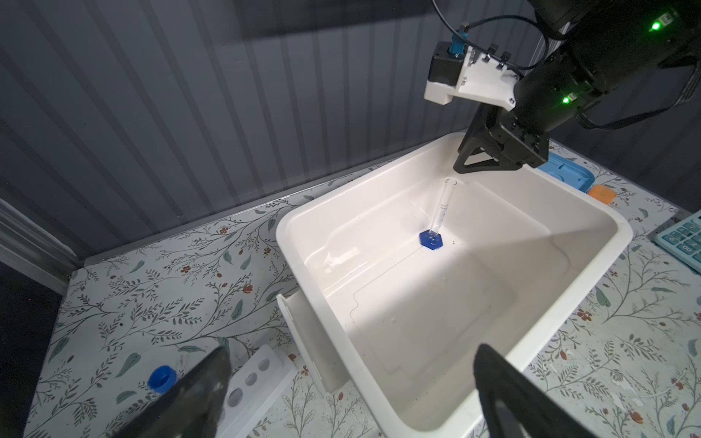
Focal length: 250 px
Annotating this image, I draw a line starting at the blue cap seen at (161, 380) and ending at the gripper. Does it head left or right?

right

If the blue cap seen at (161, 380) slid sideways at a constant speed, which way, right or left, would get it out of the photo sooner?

left

